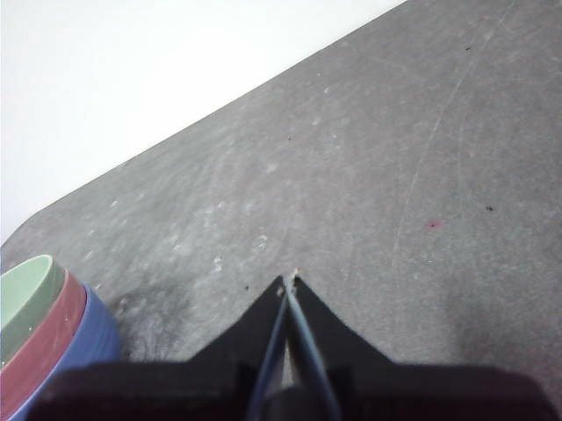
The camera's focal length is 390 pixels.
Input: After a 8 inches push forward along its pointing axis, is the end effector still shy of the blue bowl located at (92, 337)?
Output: No.
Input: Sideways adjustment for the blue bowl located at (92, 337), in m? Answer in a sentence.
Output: To line the gripper up with the blue bowl located at (92, 337), it needs to move 0.141 metres left.
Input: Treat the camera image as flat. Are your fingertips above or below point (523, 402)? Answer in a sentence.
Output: In the camera image, the fingertips are above point (523, 402).
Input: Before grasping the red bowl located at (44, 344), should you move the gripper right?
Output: No.
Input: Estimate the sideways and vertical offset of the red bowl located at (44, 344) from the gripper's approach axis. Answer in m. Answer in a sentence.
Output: Aligning the claw with the red bowl located at (44, 344) in the gripper's frame takes 0.157 metres left and 0.102 metres down.
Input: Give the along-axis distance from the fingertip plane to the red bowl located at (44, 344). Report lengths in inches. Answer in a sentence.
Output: In the pointing direction, the distance still to close between the jaws and the red bowl located at (44, 344) is 3.7 inches.
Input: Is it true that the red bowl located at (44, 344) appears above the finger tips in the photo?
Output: No.
